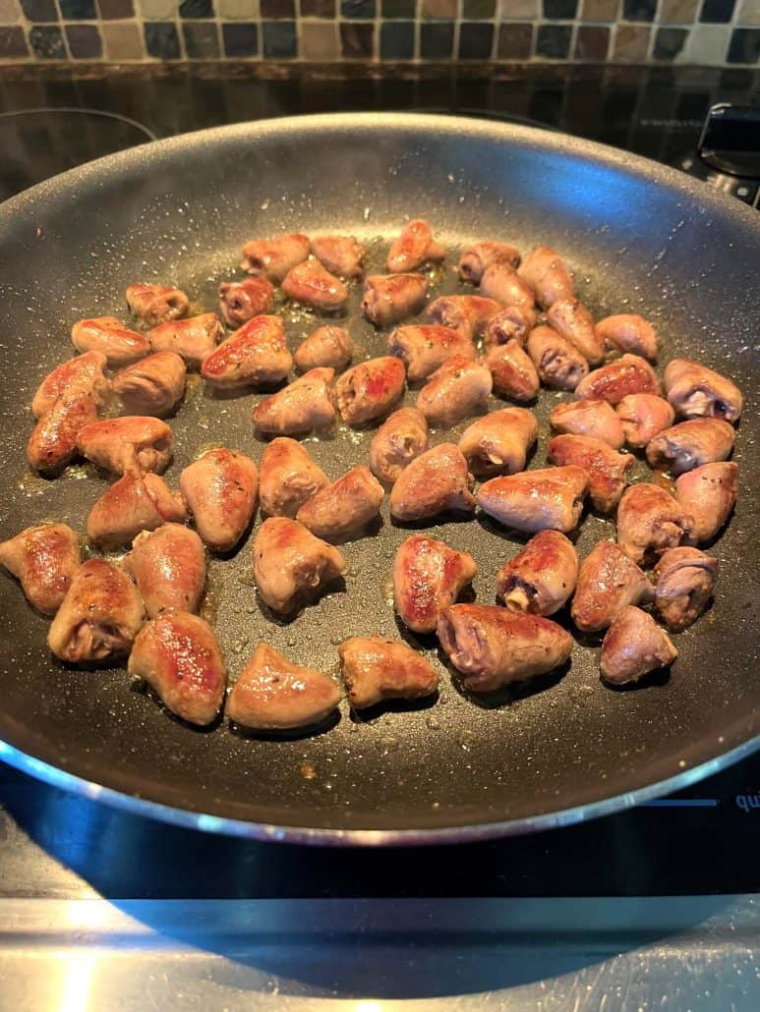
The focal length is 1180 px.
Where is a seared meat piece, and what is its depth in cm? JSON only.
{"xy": [499, 645], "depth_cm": 33.4}
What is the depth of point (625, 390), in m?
0.42
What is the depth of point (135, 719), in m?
0.34
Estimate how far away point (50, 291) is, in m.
0.45
